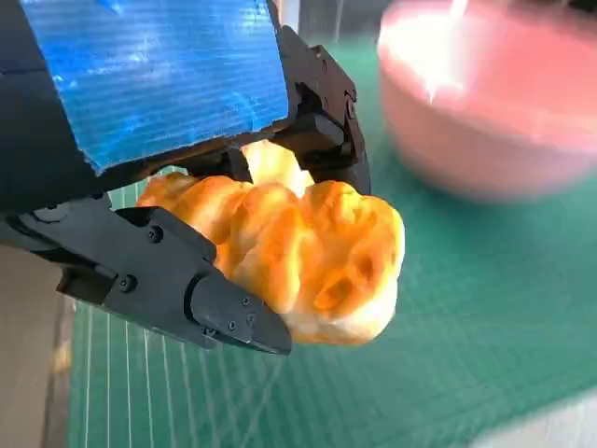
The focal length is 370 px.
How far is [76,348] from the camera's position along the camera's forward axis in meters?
0.199

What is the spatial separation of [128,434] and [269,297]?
0.126m

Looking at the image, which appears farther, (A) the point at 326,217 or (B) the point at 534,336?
(B) the point at 534,336

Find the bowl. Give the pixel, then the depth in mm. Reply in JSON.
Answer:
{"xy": [485, 112], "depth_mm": 208}

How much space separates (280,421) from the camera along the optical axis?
184mm

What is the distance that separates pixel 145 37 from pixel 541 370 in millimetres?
259

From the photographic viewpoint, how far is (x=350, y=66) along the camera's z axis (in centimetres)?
44.9

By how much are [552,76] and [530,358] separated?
0.243 m

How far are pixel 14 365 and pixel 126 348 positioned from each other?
0.055 meters

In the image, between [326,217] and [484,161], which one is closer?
[326,217]

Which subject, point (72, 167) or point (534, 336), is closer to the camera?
point (72, 167)

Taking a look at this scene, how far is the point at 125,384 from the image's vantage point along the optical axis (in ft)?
0.620

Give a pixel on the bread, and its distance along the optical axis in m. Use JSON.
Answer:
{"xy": [317, 257], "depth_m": 0.114}

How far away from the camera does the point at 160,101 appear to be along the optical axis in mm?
58

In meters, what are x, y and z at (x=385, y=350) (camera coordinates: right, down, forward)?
(0.052, 0.073, 0.215)

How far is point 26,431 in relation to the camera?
0.172 meters

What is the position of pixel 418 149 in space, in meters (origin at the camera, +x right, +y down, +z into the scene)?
(0.085, -0.054, 0.256)

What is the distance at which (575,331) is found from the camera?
9.24 inches

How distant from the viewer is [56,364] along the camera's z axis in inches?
7.57
